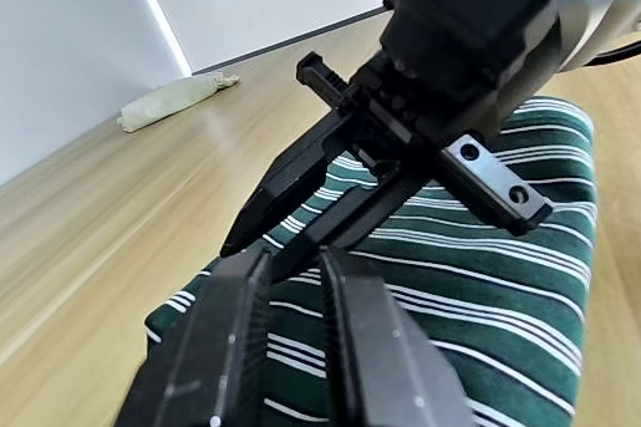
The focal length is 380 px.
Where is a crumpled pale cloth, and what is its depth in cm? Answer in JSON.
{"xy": [176, 97], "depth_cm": 64.6}
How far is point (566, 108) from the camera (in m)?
0.22
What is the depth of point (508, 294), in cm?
14.4
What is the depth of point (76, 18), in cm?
77.0
